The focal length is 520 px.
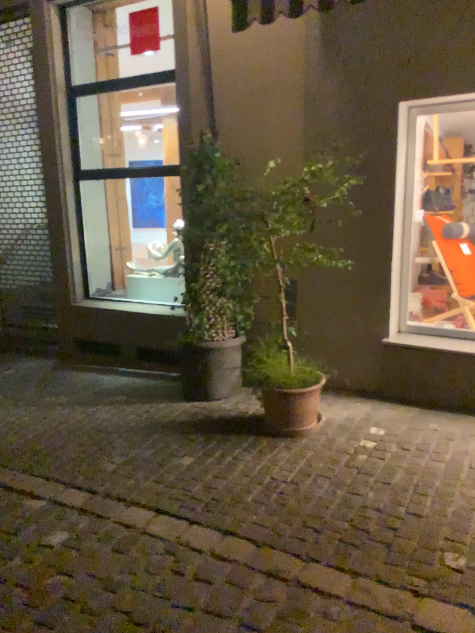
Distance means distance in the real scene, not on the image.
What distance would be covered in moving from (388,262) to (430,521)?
208 cm

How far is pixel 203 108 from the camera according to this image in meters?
4.54

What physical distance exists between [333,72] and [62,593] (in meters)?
3.78

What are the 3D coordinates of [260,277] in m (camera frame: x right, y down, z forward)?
(0.16, -0.23, 3.61)

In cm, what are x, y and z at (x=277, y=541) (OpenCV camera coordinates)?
(20, 112, 251)

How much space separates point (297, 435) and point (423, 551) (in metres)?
1.28

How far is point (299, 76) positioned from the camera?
409 cm

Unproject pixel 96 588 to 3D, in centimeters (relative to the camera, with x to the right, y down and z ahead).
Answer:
(-61, 122, 228)

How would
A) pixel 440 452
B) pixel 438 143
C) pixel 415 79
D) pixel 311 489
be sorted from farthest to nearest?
pixel 438 143 → pixel 415 79 → pixel 440 452 → pixel 311 489

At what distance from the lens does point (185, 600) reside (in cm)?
219

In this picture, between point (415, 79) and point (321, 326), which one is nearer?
point (415, 79)

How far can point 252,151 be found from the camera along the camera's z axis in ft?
14.5

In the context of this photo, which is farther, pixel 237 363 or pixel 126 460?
pixel 237 363

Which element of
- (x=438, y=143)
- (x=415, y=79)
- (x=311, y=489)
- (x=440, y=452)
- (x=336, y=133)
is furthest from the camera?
(x=438, y=143)

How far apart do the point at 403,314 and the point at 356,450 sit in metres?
1.33

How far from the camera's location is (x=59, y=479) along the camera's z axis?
321 centimetres

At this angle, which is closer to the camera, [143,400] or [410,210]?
[410,210]

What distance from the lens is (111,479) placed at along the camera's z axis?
3.17 meters

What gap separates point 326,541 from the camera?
8.15 feet

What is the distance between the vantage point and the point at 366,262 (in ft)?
13.5

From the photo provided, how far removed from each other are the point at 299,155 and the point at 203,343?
5.63 feet

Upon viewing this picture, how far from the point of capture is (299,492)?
2.89 meters

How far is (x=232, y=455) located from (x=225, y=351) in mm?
1024
